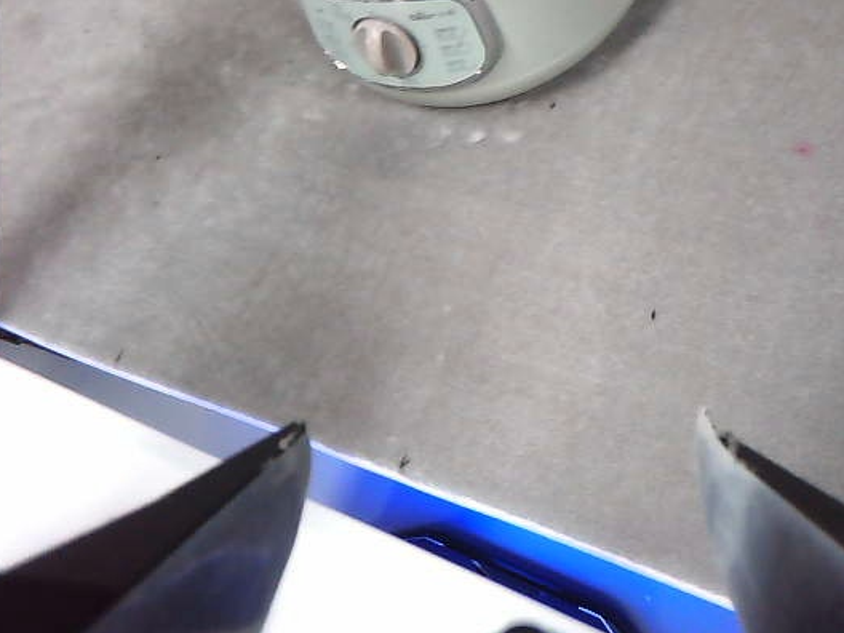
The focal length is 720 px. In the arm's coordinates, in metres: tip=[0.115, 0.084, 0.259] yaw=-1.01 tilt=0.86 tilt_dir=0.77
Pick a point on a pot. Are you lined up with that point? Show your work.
Pot: pixel (518, 2)
Going straight down, the gripper lands at: (622, 577)
Offset right in the image ≈ -0.034 m
Offset up in the image ≈ 0.290 m
Image right, in the arm's axes = (cos(yaw), sin(yaw)) = (cos(-1.01), sin(-1.01)) = (0.532, -0.847)
Image up, in the arm's axes = (-sin(yaw), cos(yaw)) = (0.847, 0.532)
Move = offset right × image right + offset up × image up = -0.034 × (0.532, -0.847) + 0.290 × (0.847, 0.532) = (0.228, 0.183) m
Goal = tip + move = (0.115, 0.084) + (0.228, 0.183) = (0.343, 0.267) m
Length of the move = √(0.228² + 0.183²) = 0.292 m
Lined up (within 0.02 m)? 0.292 ≥ 0.02, so no
